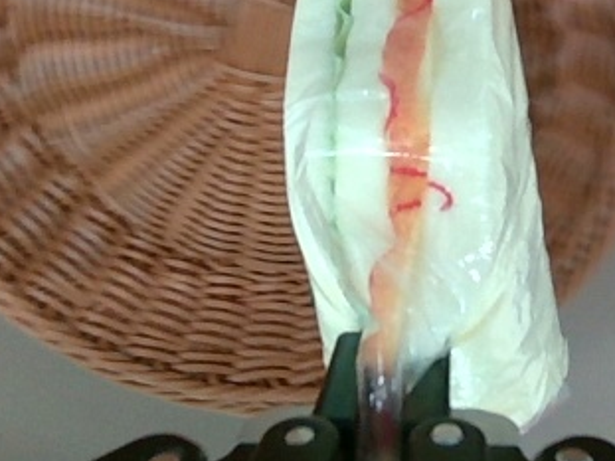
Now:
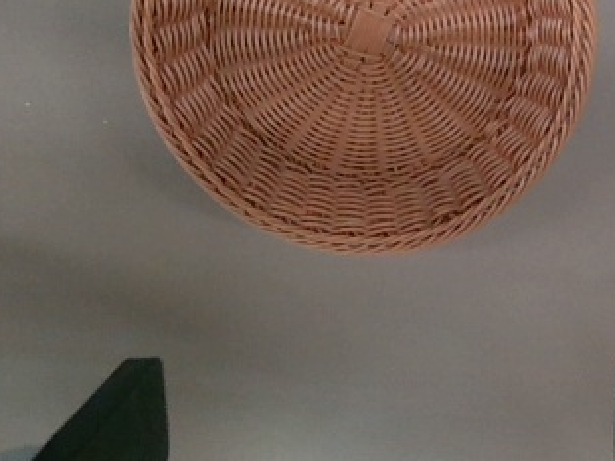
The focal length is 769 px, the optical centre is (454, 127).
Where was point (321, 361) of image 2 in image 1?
out of view
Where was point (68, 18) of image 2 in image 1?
out of view
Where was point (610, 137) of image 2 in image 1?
out of view
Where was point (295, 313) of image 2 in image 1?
out of view
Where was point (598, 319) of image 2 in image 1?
out of view
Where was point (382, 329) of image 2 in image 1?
out of view
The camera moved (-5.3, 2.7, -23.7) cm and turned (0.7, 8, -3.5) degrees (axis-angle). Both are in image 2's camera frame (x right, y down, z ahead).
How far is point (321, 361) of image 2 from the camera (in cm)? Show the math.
In image 1: out of view, so can't triangulate
Depth by eye ≈ 61.4 cm
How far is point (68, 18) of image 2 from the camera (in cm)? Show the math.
In image 1: out of view, so can't triangulate
Depth by eye ≈ 52.1 cm
